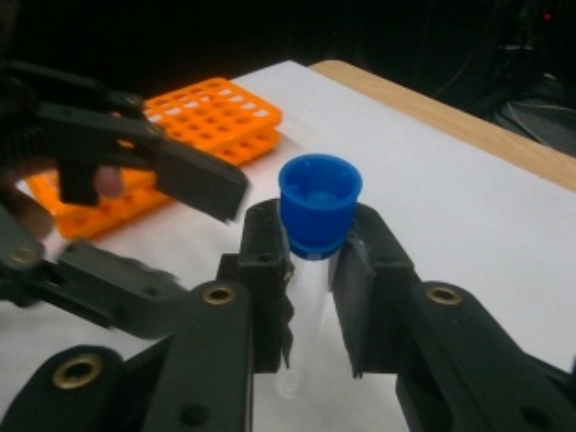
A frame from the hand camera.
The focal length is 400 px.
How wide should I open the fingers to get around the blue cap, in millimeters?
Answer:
13
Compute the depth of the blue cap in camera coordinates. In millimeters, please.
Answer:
71
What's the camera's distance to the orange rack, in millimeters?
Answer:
408
